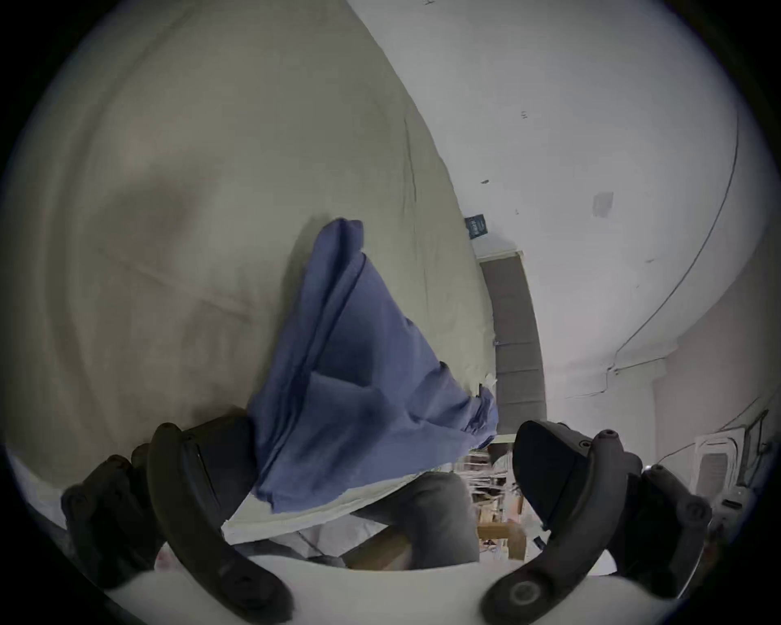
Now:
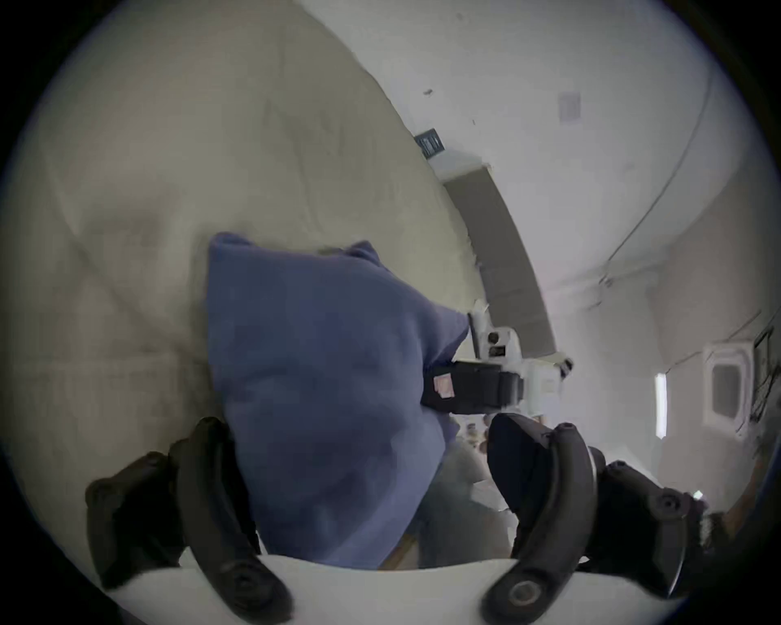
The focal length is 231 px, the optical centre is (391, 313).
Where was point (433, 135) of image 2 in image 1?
[480, 219]
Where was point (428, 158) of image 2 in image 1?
[472, 238]
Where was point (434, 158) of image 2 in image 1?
[476, 239]
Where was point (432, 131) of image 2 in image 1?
[480, 216]
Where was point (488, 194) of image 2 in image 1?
[516, 280]
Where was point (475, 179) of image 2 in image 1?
[507, 264]
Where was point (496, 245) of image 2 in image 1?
[513, 328]
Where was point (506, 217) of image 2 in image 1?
[526, 304]
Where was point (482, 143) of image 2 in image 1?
[520, 233]
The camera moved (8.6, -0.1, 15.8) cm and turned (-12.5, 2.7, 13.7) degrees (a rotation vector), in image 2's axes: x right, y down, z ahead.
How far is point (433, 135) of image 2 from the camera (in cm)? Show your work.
Match in image 1: (480, 219)
Lens distortion: too large to triangulate
Depth by eye ≈ 98.7 cm
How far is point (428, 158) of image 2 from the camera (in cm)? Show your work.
Match in image 1: (472, 238)
Lens distortion: too large to triangulate
Depth by eye ≈ 114.6 cm
